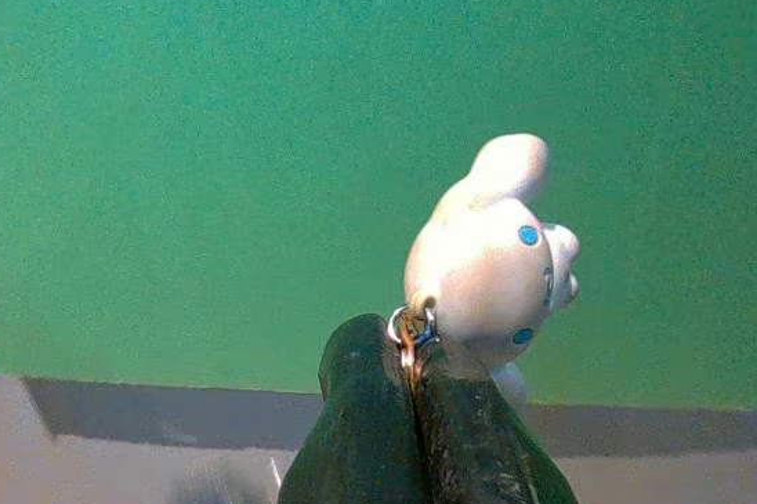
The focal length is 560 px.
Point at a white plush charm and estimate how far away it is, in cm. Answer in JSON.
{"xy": [491, 265], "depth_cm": 10.0}
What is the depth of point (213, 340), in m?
0.321
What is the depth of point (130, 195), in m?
0.284
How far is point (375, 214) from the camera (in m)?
0.263
